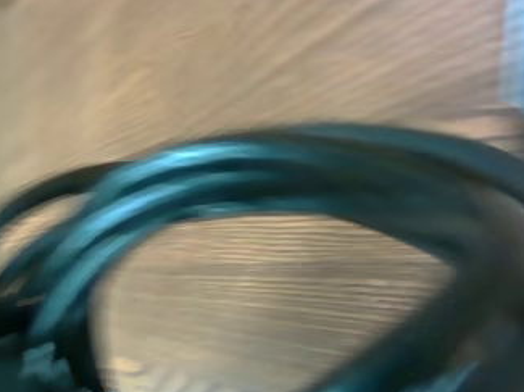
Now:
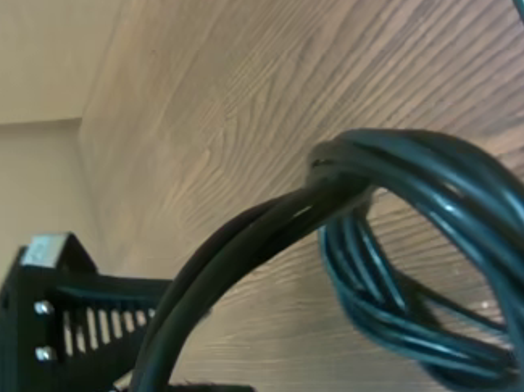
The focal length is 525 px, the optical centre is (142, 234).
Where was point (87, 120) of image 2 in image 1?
[24, 0]
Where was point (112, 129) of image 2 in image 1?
[47, 18]
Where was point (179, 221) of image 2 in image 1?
[92, 134]
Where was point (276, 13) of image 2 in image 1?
out of view
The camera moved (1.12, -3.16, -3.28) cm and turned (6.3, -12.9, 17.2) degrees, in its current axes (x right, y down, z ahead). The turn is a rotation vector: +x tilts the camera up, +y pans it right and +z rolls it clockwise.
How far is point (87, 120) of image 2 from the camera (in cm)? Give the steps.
In image 1: (24, 0)
Lens distortion: small
Corrected for the turn = (24, 0) rotated by (-6.3, 12.9, -17.2) degrees = (94, 97)
Disparity in y = 97 − 120 = -23 px
Pixels from centre = 97 − 234 = -137 px
Depth = (focal length × move down − pixels from centre × move ahead) ÷ disparity = (525 × (-3.16) − (-137) × (-3.28)) ÷ (-23) = (-1659 − 449.36) ÷ (-23) = -2108.36 ÷ (-23) = 91.7 cm
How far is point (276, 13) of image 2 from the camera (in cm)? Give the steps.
In image 1: out of view, so can't triangulate
Depth ≈ 39.7 cm
